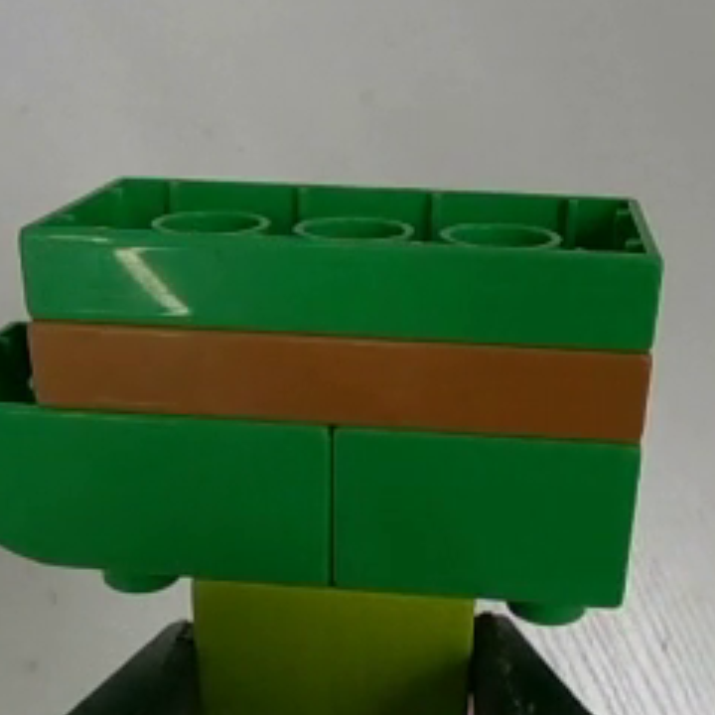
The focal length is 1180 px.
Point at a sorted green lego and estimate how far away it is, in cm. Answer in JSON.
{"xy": [507, 269], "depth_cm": 11.5}
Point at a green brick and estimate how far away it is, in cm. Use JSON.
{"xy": [204, 499], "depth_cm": 12.7}
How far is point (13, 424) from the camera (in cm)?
12.6
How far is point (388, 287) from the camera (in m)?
0.12
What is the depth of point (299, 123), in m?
0.33
